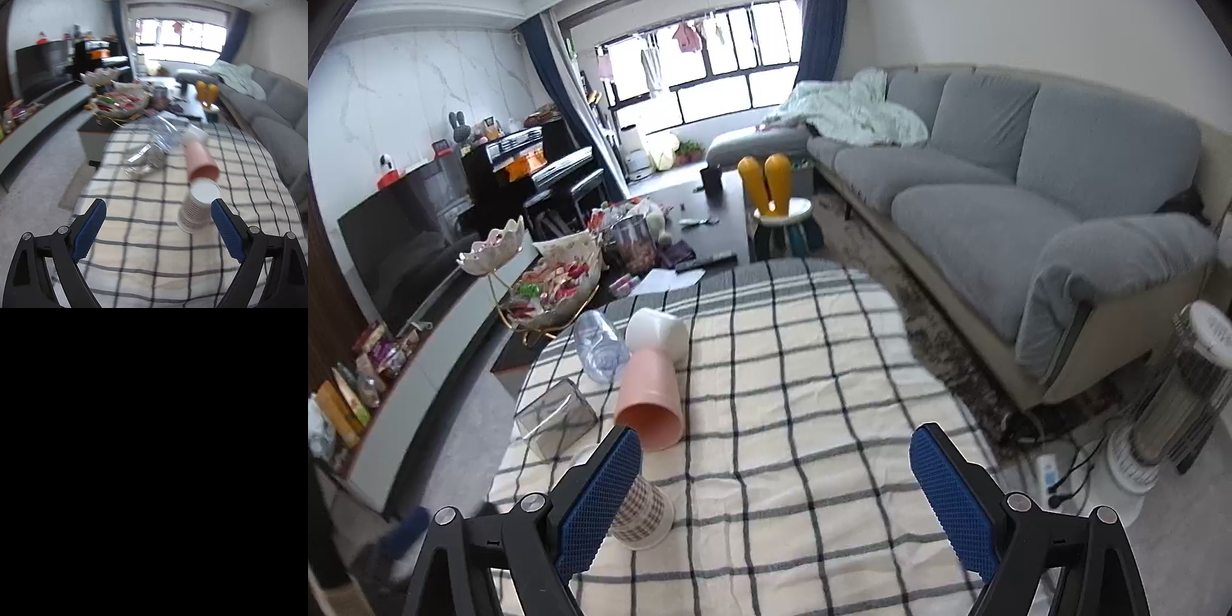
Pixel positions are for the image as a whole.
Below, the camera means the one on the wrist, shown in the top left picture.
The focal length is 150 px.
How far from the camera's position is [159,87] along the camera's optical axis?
84.9 cm

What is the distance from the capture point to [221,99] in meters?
1.94

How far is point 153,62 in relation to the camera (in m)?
3.97

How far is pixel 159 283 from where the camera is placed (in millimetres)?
167

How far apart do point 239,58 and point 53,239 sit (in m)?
3.76

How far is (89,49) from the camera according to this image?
1756mm

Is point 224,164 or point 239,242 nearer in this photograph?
point 239,242

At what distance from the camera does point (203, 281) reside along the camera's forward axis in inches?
6.54

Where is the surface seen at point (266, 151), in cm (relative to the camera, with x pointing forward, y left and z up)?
(45.5, -44.9, 1.8)

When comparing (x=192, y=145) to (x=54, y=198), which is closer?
(x=192, y=145)

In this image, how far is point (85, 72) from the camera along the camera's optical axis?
193.4 cm

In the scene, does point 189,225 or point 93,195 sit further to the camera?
point 93,195

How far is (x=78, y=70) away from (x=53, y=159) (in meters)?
1.69

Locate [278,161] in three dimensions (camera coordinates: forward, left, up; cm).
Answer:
(64.7, -76.3, -3.2)

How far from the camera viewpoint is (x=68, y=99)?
153.2 cm

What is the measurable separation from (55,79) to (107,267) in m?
2.28

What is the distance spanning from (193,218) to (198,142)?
210 millimetres
